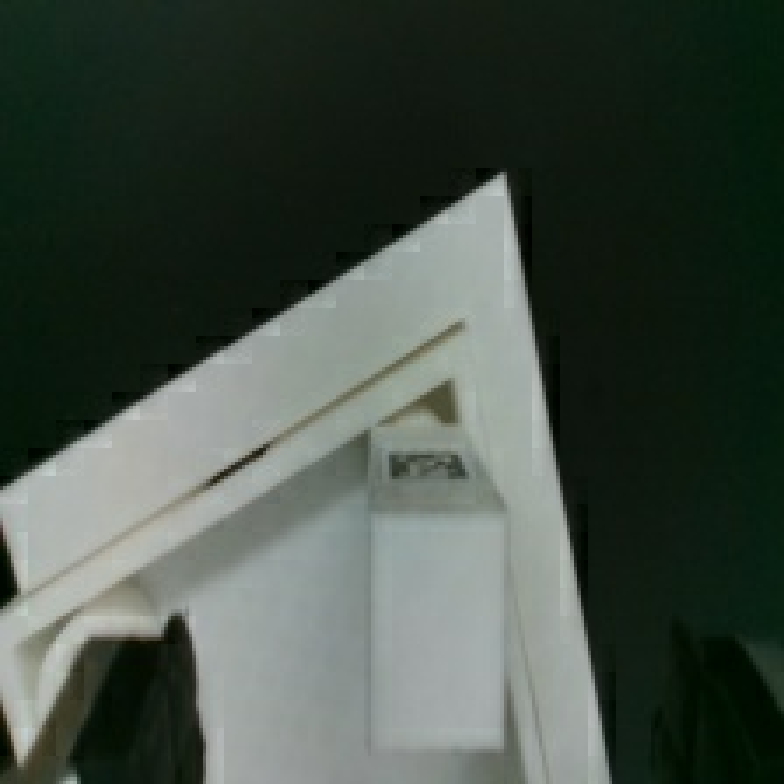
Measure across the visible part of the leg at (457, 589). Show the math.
Real size: about 2.8 cm
Endpoints: (372, 589), (505, 589)
Size in the image = 505 - 372 = 133 px
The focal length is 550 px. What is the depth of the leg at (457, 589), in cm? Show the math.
Distance = focal length * real size / size in the image = 550 * 2.8 / 133 = 11.6 cm
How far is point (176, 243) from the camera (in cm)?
19.9
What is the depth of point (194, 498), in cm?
18.0
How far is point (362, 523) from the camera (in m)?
0.207
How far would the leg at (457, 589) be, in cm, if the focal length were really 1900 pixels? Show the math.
Distance = focal length * real size / size in the image = 1900 * 2.8 / 133 = 40.0 cm
